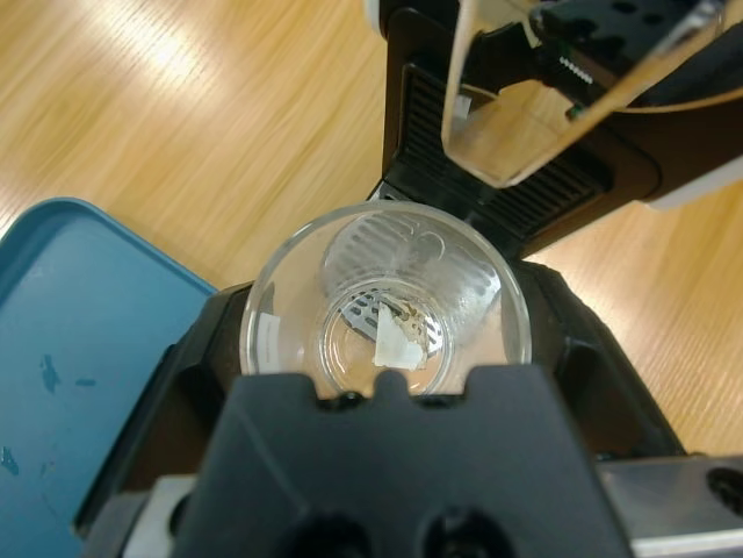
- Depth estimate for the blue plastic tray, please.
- about 194 millimeters
